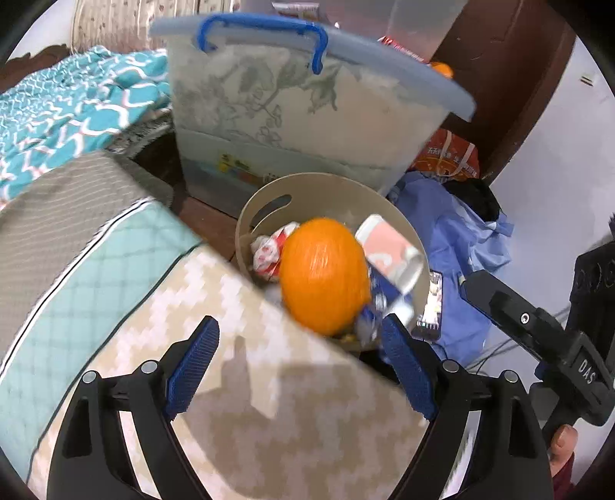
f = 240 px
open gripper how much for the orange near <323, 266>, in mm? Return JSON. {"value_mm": 66}
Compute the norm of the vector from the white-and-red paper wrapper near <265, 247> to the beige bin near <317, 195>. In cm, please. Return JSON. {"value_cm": 12.3}
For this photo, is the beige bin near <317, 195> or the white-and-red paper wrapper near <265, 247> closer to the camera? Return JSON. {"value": "white-and-red paper wrapper"}
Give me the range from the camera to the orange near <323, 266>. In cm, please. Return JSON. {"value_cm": 16.2}
